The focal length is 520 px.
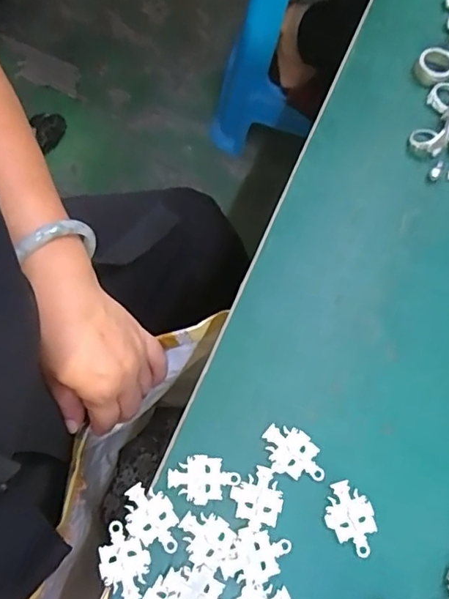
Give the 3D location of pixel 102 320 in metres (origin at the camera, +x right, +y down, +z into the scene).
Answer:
(-0.085, 0.015, 0.356)

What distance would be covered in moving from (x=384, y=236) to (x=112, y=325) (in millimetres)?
191

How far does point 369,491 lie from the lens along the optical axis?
0.282m

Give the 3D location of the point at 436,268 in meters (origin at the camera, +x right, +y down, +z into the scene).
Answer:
(0.133, -0.018, 0.342)

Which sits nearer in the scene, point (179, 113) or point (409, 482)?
point (409, 482)

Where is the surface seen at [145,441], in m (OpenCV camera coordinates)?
(-0.119, 0.213, 0.756)

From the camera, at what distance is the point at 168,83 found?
128.4 cm

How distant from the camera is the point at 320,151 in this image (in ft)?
1.198

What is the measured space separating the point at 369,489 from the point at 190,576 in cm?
10.7

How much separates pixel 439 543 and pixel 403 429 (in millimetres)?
62

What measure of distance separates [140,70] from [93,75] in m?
0.119

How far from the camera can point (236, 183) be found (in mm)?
1296

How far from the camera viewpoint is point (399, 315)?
1.094 feet

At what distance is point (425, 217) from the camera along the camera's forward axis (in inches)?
13.96

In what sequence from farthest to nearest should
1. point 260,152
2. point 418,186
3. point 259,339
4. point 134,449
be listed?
point 260,152, point 134,449, point 418,186, point 259,339

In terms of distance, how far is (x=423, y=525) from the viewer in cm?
27.9

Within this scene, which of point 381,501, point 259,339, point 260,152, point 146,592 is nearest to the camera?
point 146,592

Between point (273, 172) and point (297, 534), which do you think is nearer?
point (297, 534)

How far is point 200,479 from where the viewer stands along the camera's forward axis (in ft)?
0.901

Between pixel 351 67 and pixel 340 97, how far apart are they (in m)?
0.030

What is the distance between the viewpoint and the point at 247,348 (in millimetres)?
312

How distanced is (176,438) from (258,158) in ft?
3.518
